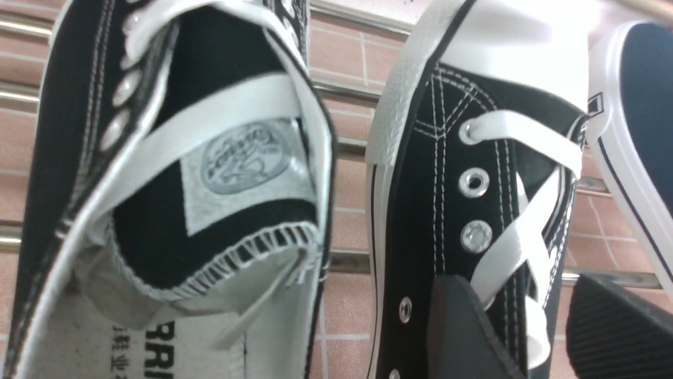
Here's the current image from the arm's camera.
distant one of the point at (419,226), the rack @ (349,261): rack @ (349,261)
range to the black sneaker @ (409,210) (cm): 15.0
range the black sneaker @ (409,210) to the rack @ (349,261) (cm): 12.5
distance to the point at (658,162) minus distance to the point at (446,320) (cm): 17.7
farther of the point at (558,170) and the point at (119,231): point at (558,170)
Euclidean the point at (108,240)–the point at (658,162) (cm): 28.8
range to the point at (153,280) (cm): 10.8
measured depth of the point at (108,240) (cm): 11.1
